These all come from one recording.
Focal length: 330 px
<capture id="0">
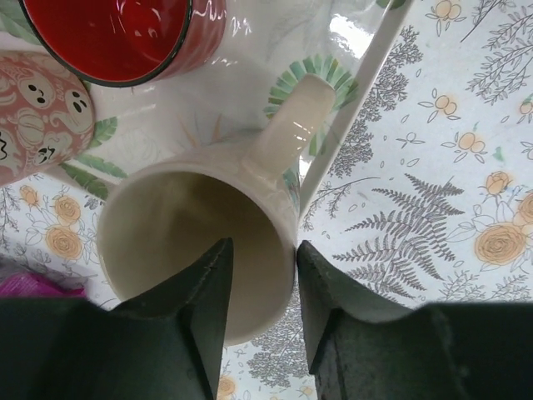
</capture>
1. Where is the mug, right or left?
Left
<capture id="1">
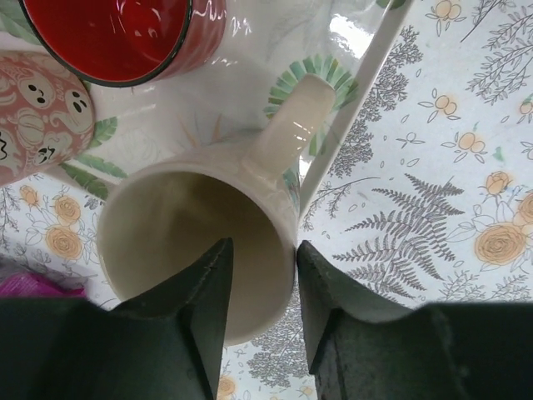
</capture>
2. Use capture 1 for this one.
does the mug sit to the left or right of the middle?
Left
